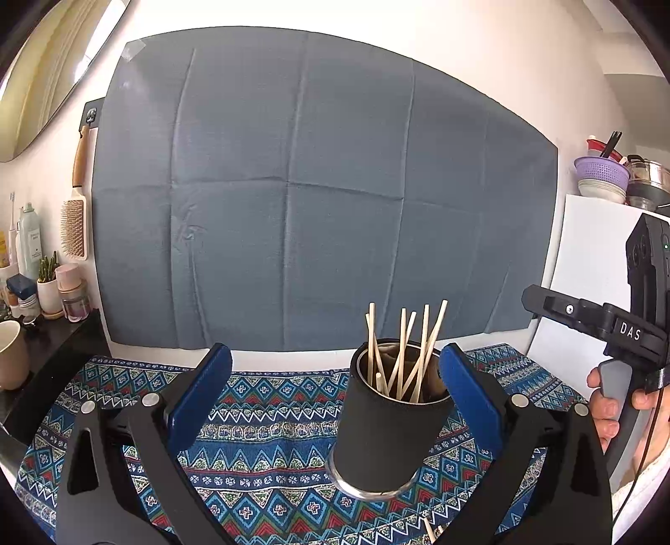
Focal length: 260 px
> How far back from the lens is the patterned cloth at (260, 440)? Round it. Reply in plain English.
27 centimetres from the camera.
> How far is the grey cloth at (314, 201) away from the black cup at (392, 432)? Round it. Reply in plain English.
Estimated: 34 centimetres.
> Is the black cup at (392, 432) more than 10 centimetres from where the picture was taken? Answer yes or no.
yes
